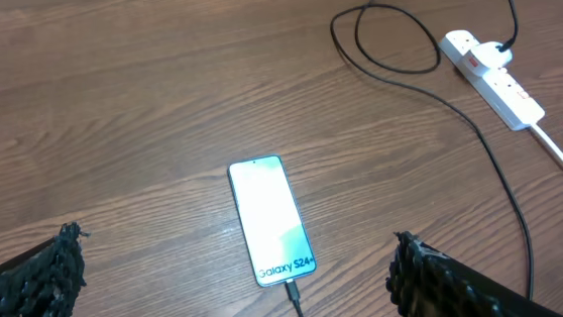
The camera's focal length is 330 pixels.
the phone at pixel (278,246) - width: 7.4 centimeters
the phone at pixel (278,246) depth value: 40.0 centimeters
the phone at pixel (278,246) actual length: 15.7 centimeters
